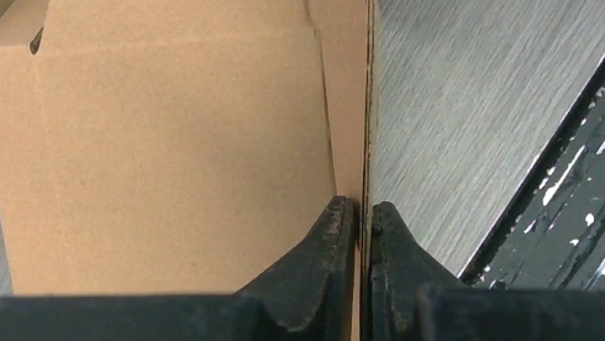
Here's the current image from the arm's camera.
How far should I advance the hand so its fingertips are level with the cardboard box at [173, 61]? 3.9 cm
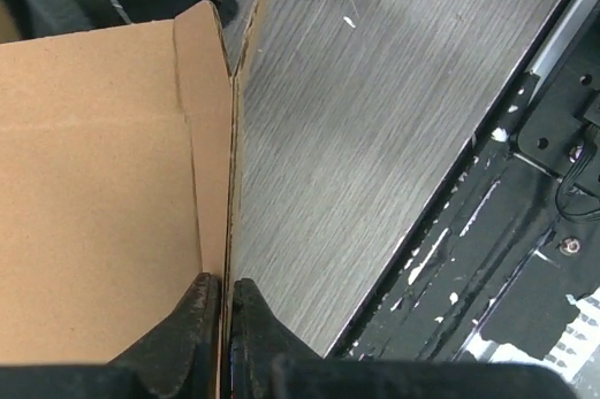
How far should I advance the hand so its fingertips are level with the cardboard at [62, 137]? 4.5 cm
